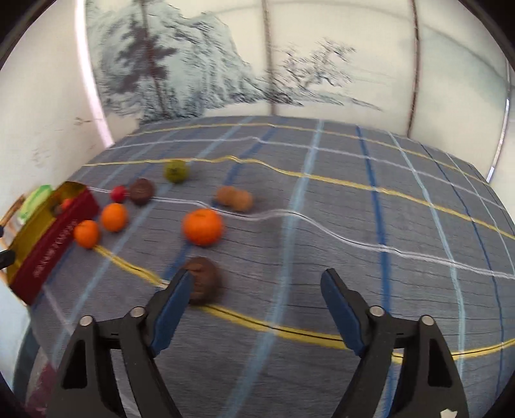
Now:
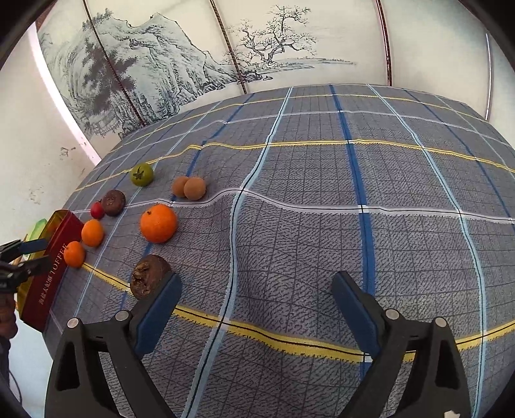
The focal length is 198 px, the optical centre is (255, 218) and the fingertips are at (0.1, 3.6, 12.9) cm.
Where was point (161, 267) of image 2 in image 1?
[213, 271]
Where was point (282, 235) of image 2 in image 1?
[327, 259]
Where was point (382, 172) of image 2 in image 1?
[398, 221]
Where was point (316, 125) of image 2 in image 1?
[346, 166]
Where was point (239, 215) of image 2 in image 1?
[293, 236]
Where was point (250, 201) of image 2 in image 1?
[303, 225]
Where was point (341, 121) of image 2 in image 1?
[367, 167]
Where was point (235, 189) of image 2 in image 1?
[288, 211]
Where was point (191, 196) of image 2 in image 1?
[236, 207]
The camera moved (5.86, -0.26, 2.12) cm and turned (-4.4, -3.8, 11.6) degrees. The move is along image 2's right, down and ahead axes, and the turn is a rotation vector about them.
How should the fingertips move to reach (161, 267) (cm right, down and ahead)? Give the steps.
In image 1: (213, 271)
Lens distortion: too large to triangulate
Depth by eye ≈ 13.7 cm
Right of the camera ≈ -7.2 cm
Down from the camera ≈ 3.8 cm
Offset = (right, down, depth) - fingertips = (-7.2, 3.8, 13.7) - (0.1, 3.6, 12.9) = (-7.3, 0.2, 0.8) cm
Would closing now pinch that exact spot? no
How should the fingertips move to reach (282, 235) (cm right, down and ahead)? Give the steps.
In image 1: (327, 259)
Lens distortion: too large to triangulate
Depth by eye ≈ 14.0 cm
Right of the camera = (x - centre x) · depth / focal length = (282 - 255) · 14.0 / 198 = 1.9 cm
Down from the camera = (y - centre y) · depth / focal length = (235 - 218) · 14.0 / 198 = 1.2 cm
Offset = (right, down, depth) - fingertips = (1.9, 1.2, 14.0) - (0.1, 3.6, 12.9) = (1.8, -2.4, 1.1) cm
Would closing now pinch that exact spot? no
